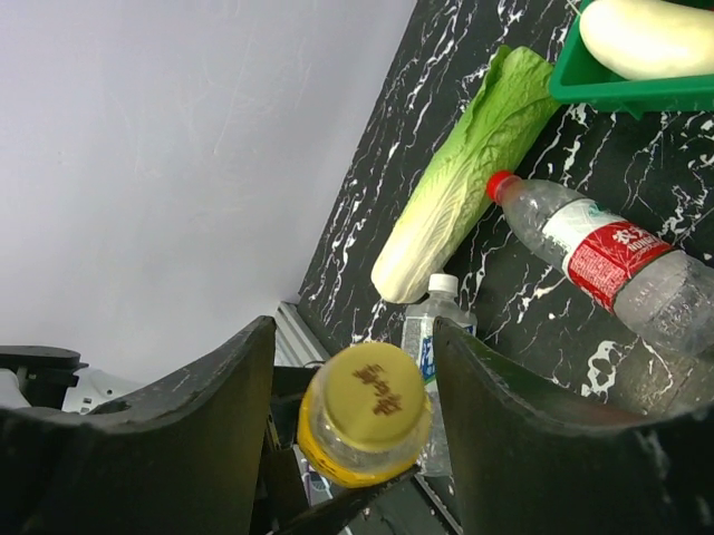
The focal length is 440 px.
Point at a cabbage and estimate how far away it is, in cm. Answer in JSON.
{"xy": [469, 167], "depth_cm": 43.5}
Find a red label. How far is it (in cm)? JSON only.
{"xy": [608, 251], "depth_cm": 30.6}
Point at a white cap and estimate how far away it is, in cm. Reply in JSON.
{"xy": [444, 284], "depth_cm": 45.5}
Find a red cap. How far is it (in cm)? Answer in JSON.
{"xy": [500, 183], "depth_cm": 42.1}
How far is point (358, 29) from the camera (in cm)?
72.8
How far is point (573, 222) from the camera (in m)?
0.334
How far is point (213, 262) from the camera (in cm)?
77.5
